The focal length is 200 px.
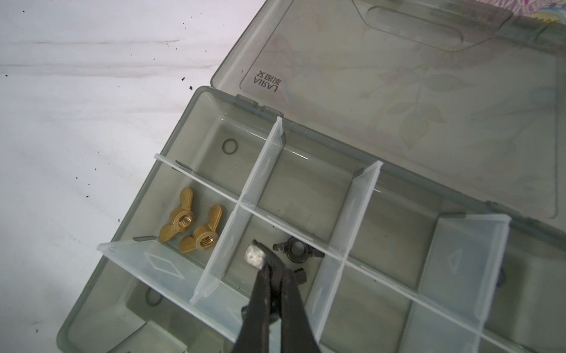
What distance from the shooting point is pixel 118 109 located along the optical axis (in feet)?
0.711

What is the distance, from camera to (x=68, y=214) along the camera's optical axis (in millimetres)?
198

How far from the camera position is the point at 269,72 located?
19.5cm

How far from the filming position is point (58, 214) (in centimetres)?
19.8

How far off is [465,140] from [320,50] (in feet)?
0.513

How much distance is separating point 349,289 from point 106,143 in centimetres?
27.5

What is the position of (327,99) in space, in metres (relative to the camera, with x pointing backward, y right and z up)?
(-0.199, 0.044, 0.071)

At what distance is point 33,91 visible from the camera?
8.95 inches

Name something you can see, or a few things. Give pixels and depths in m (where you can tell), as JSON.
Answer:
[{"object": "black winged nut", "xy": [296, 248], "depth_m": 0.178}, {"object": "grey organiser box", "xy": [166, 169]}, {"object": "box lid", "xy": [399, 88], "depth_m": 0.200}]

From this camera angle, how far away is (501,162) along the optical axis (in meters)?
0.179

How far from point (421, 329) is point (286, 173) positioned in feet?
0.468

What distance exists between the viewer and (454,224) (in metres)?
0.157

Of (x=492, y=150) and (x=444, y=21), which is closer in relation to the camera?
(x=492, y=150)

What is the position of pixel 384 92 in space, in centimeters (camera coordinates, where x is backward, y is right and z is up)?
(-19.9, 9.8, 7.8)

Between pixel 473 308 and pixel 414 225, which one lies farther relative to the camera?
pixel 414 225

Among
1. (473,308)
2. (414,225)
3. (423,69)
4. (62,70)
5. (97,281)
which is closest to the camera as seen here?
(473,308)

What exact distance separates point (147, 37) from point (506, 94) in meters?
0.383

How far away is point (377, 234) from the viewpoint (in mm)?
178
